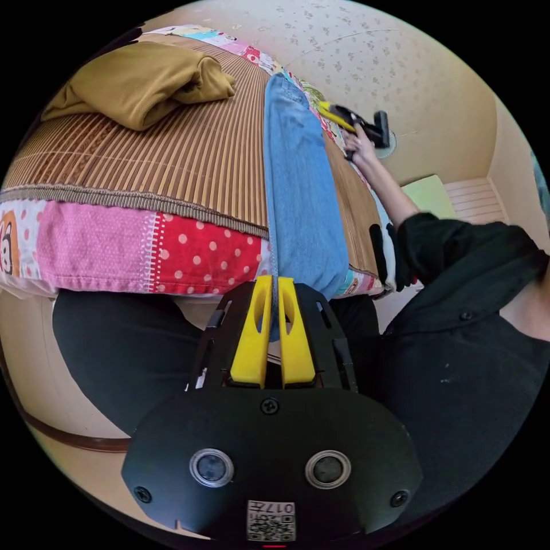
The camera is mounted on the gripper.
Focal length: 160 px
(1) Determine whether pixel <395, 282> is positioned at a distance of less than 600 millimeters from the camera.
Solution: no
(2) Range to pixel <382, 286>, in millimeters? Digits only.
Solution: 806
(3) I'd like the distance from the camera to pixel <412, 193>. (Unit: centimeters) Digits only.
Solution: 171.4
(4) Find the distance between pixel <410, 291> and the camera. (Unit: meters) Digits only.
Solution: 1.970
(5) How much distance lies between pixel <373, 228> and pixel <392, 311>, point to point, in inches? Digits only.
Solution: 79.4
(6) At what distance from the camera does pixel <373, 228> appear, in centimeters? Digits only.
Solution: 80.8
